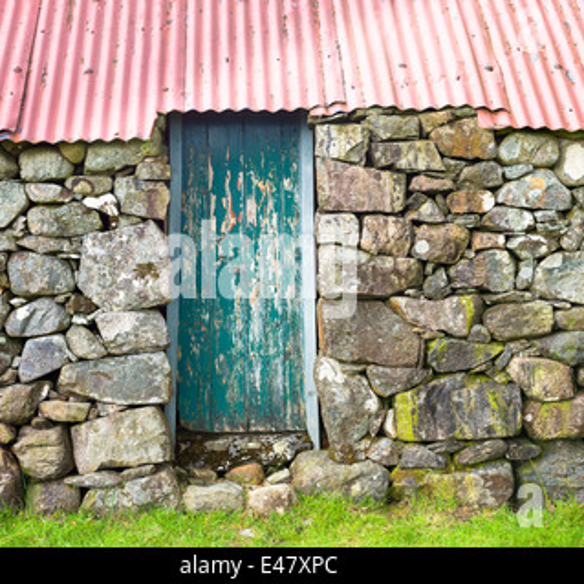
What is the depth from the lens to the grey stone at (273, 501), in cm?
386.9
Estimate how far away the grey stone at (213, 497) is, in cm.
388.5
